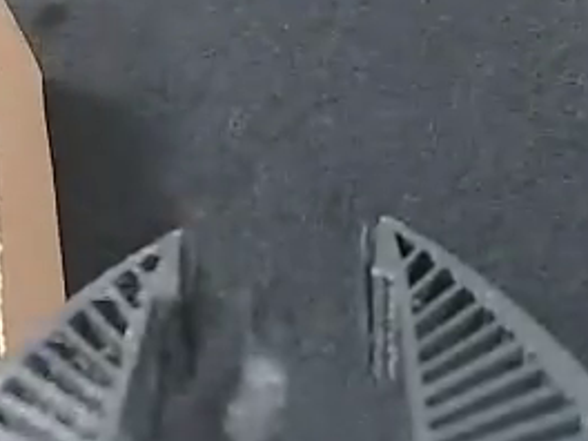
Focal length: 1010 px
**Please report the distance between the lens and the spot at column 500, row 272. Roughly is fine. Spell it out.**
Twenty-two centimetres

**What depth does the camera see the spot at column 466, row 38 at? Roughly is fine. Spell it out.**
Twenty-five centimetres

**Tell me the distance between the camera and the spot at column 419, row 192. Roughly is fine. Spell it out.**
Twenty-three centimetres

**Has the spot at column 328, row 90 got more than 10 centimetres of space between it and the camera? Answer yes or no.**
Yes

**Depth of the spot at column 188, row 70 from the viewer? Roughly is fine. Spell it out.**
Twenty-six centimetres

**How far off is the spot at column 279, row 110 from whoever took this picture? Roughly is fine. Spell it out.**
Twenty-five centimetres

